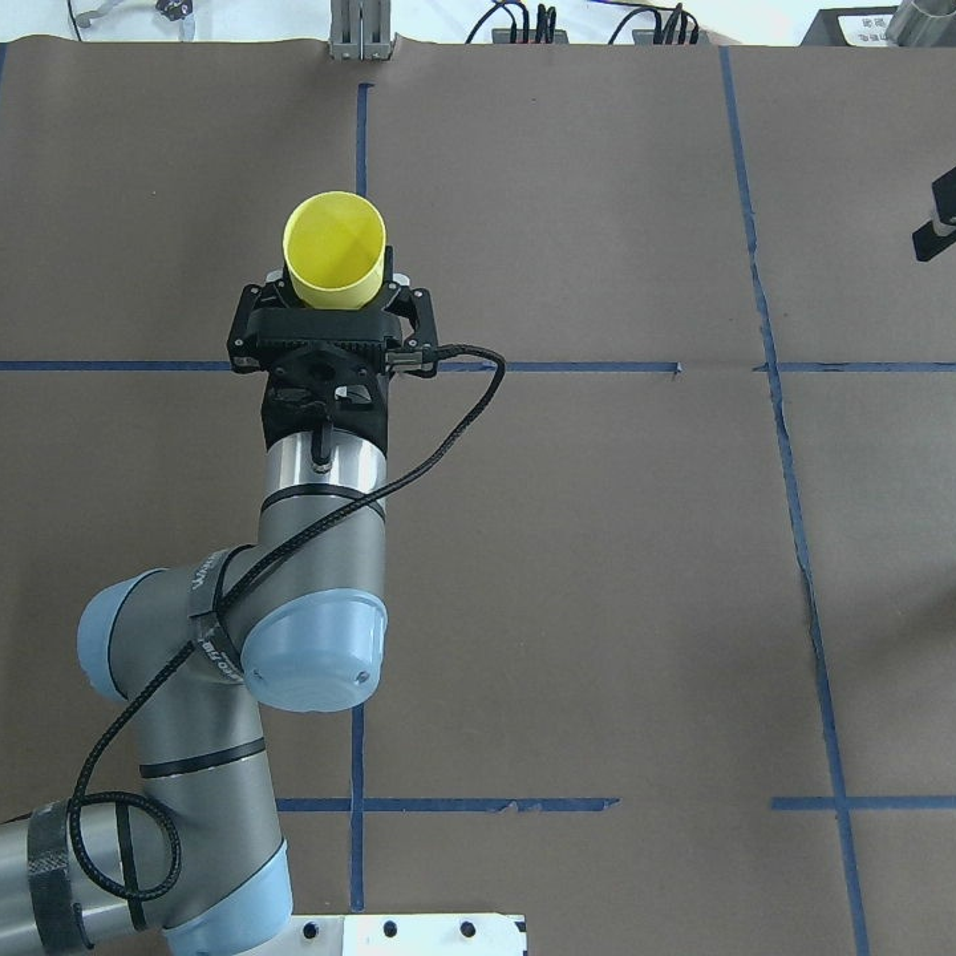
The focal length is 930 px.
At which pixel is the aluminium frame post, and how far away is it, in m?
(360, 29), 0.992 m
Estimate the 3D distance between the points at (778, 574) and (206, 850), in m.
0.560
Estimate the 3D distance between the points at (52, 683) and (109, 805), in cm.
28.3
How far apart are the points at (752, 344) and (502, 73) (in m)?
0.407
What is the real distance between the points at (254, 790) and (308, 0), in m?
1.039
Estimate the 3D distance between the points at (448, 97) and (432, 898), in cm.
80.2
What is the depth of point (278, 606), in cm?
49.3
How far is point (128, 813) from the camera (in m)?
0.525
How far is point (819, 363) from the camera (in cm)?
90.1
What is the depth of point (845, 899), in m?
0.735
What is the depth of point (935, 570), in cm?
82.8
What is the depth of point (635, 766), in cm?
76.8
